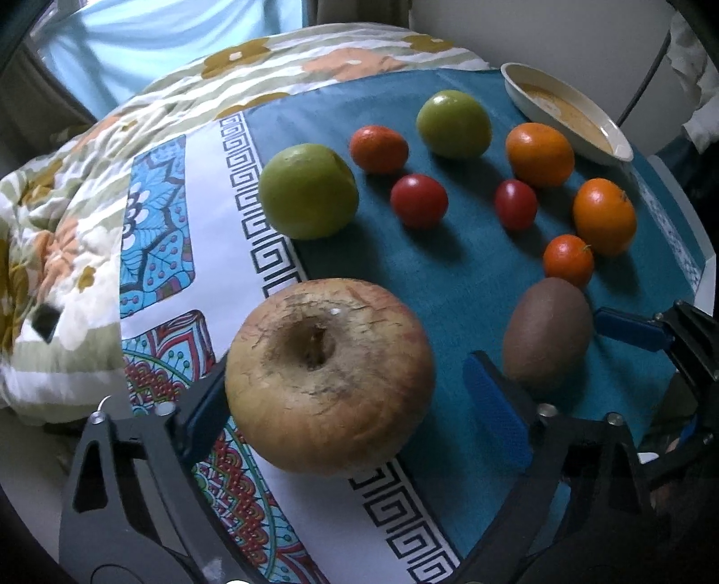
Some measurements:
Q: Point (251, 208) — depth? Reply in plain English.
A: Relative to the camera, point (251, 208) sits at a depth of 16.6 cm.
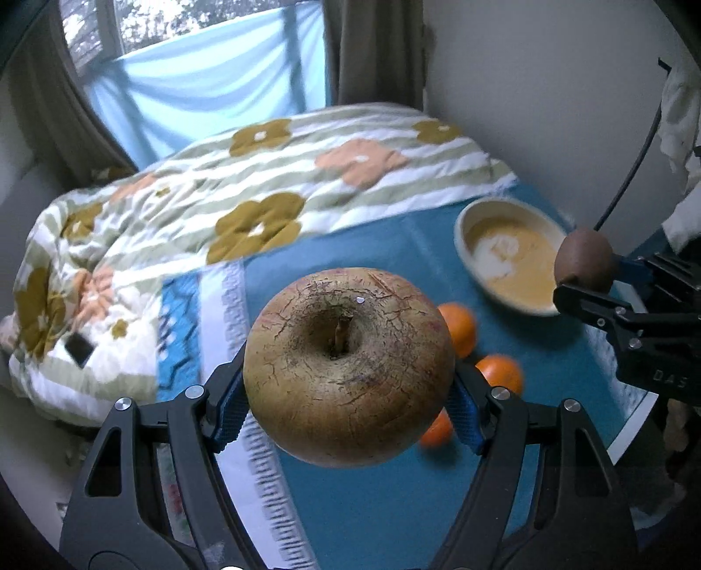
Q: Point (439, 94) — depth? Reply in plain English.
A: Relative to the camera, point (439, 94) sits at a depth of 113.0 cm.
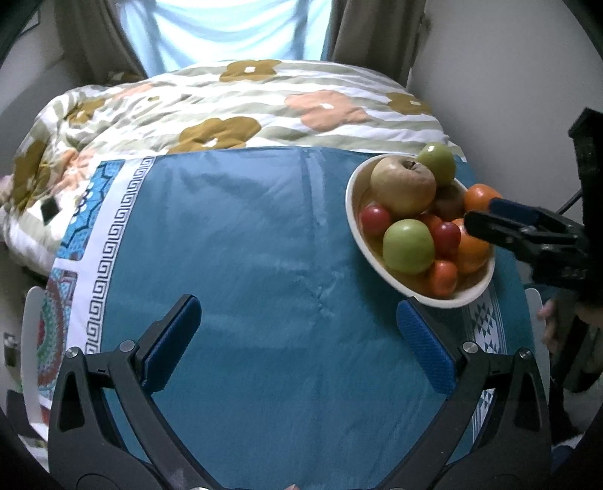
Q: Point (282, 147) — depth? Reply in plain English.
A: Relative to the camera, point (282, 147) sits at a depth of 30.7 cm.
